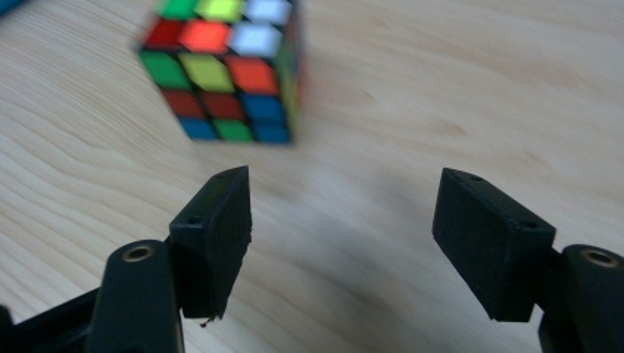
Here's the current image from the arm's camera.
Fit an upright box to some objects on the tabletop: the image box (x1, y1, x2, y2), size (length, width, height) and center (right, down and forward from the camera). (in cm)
1. blue object: [241, 94, 286, 124], [1.7, 0.3, 3.3], [-2.0, -2.4, 14.7] cm
2. blue object: [180, 118, 218, 140], [1.4, 0.3, 1.7], [-5.5, -2.2, 15.8] cm

